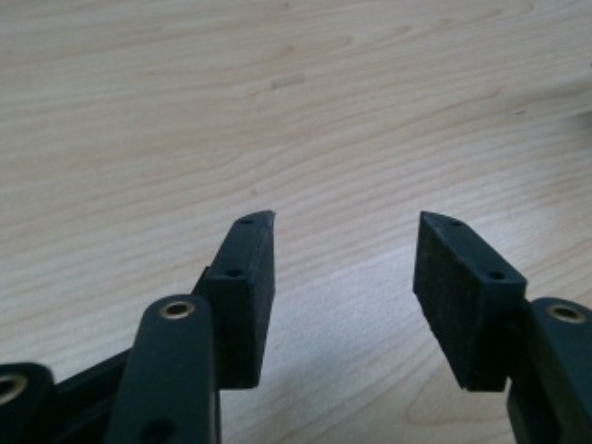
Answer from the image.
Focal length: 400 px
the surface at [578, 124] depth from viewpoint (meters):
0.211
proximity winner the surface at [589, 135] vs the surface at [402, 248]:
surface at [402, 248]
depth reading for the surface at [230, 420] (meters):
0.116
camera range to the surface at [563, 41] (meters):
0.276
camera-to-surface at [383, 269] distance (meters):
0.151
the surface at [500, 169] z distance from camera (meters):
0.188
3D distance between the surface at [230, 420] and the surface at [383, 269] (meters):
0.074
